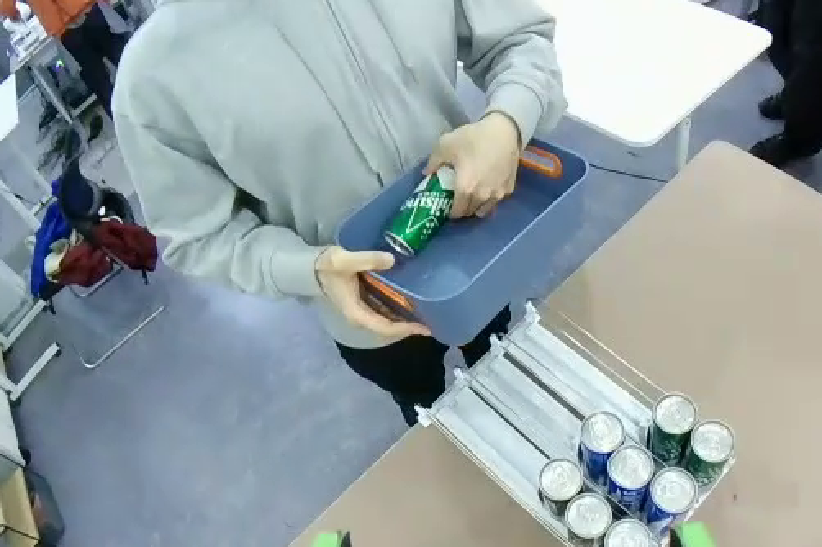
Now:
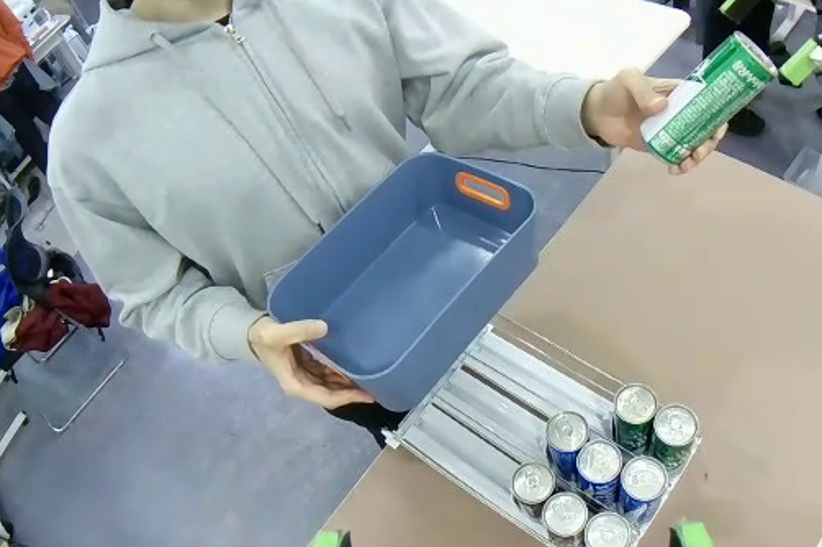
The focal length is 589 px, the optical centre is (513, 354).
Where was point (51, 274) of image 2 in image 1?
[103, 211]
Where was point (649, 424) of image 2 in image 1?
[685, 437]
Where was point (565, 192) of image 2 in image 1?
[626, 196]
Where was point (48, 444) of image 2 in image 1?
[77, 378]
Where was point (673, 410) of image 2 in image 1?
[712, 425]
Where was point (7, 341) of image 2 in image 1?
[50, 272]
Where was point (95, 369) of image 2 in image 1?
[135, 311]
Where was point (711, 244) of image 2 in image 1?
[769, 265]
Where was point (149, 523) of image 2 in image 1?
[168, 469]
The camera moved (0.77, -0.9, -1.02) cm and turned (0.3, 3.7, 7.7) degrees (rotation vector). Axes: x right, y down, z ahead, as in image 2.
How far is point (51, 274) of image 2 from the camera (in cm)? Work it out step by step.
In image 1: (103, 211)
Lens distortion: too large to triangulate
Estimated depth ≈ 183.8 cm
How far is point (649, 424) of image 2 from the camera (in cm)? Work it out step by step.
In image 1: (685, 437)
Lens distortion: small
With the camera's turn undone = (685, 437) rotated by (-0.3, -3.7, -7.7) degrees = (654, 418)
Disparity in y = 418 − 424 = -6 px, too small to triangulate
Estimated depth ≈ 68.0 cm
